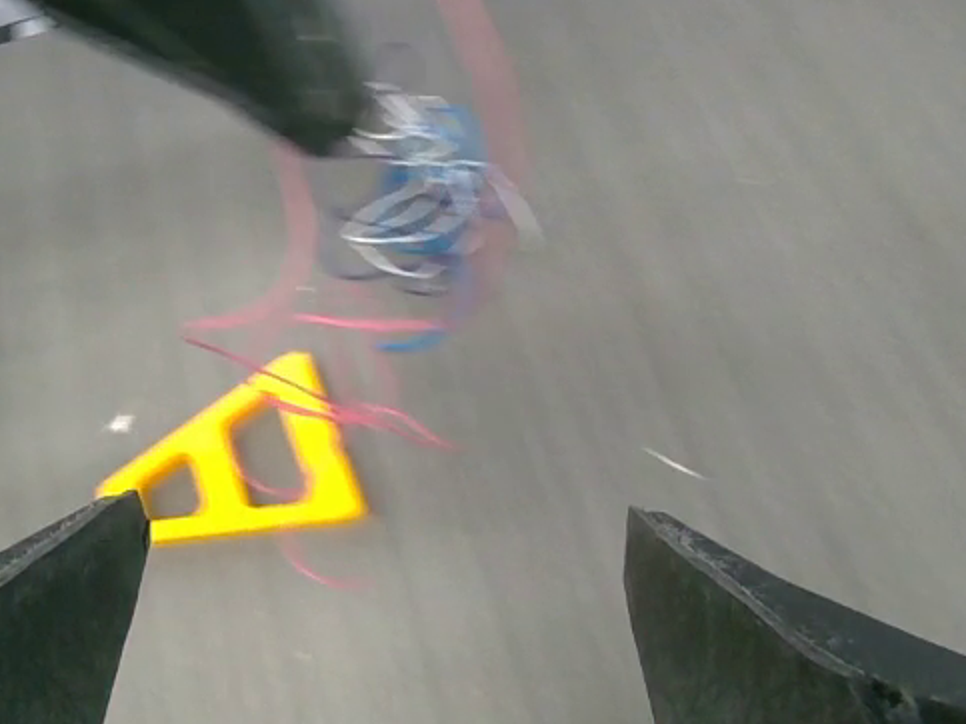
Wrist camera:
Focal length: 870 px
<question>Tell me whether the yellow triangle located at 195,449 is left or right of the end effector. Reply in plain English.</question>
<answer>Hmm, left.</answer>
